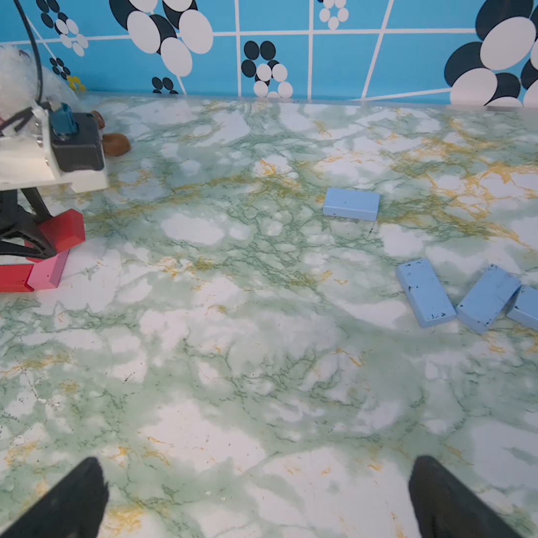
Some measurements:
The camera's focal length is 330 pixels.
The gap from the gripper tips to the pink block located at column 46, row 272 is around three hundred eighty-one millimetres.
